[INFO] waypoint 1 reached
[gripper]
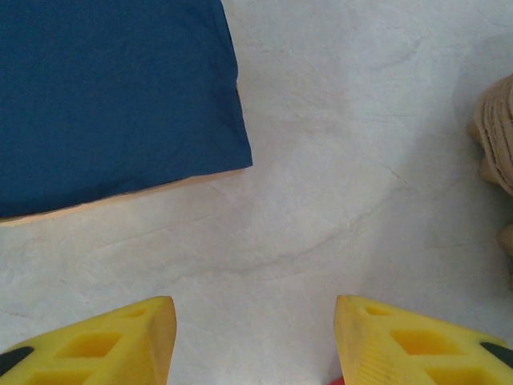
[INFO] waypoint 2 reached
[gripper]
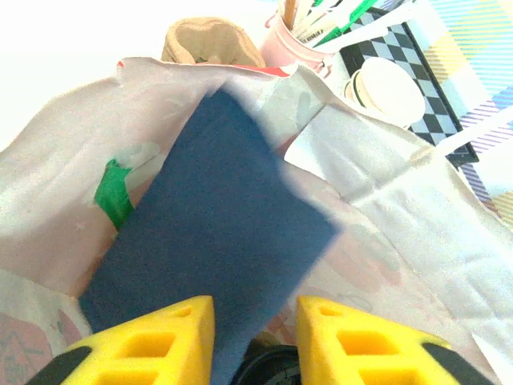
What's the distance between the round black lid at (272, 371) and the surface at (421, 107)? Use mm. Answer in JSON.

{"estimate_mm": 319}

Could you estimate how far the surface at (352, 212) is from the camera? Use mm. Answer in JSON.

{"estimate_mm": 169}

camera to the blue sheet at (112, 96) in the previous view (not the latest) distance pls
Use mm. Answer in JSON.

{"estimate_mm": 248}

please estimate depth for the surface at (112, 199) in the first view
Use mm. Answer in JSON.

{"estimate_mm": 267}

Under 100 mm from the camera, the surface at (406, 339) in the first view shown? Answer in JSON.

{"estimate": true}

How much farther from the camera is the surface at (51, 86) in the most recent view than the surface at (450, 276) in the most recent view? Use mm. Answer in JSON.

{"estimate_mm": 198}

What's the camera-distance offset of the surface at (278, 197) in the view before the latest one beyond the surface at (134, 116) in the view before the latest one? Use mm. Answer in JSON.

{"estimate_mm": 40}

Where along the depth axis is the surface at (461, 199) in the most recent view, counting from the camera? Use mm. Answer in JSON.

{"estimate_mm": 130}

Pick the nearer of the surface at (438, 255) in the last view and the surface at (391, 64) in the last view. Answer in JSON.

{"estimate": "surface at (438, 255) in the last view"}

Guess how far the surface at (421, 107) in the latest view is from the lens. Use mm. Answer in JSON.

{"estimate_mm": 357}

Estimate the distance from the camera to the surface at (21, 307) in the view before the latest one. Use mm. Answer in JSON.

{"estimate_mm": 261}

